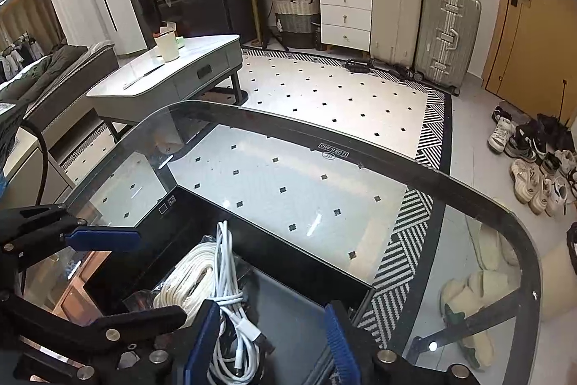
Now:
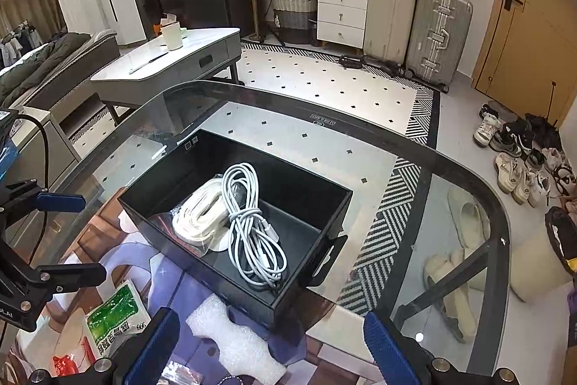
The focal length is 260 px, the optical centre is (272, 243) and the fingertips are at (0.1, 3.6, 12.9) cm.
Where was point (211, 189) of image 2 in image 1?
[197, 260]
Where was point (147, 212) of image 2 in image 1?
[129, 286]
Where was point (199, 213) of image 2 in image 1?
[185, 293]
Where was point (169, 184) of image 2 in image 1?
[152, 251]
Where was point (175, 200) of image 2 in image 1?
[160, 272]
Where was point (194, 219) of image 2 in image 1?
[179, 302]
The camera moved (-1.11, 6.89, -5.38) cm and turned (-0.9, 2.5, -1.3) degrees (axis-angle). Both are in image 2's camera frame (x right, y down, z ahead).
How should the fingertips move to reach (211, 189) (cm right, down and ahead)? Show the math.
In image 1: (197, 260)
Lens distortion: small
Without the rotation = (197, 260) rotated by (0.9, -2.5, 1.3) degrees = (184, 254)
Parallax in y = 254 - 189 = 65 px
Pixels from centre = 254 - 243 = 11 px
Depth = (focal length * move down - pixels from centre * move ahead) / parallax = (260 * 6.89 - 11 * (-5.38)) / 65 = (1791.4 - (-59.18)) / 65 = 1850.58 / 65 = 28.5 cm
Right of the camera ~ -7.0 cm
Down from the camera ~ -6.2 cm
From the fingertips = (right, down, depth) - fingertips = (-7.0, -6.2, 28.5) - (0.1, 3.6, 12.9) = (-7.1, -9.8, 15.6) cm
Between the fingers? no
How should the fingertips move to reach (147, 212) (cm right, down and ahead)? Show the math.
In image 1: (129, 286)
Lens distortion: too large to triangulate
Depth ~ 24.8 cm
Right of the camera ~ -13.0 cm
Down from the camera ~ -3.2 cm
From the fingertips = (right, down, depth) - fingertips = (-13.0, -3.2, 24.8) - (0.1, 3.6, 12.9) = (-13.1, -6.8, 11.9) cm
Between the fingers? no
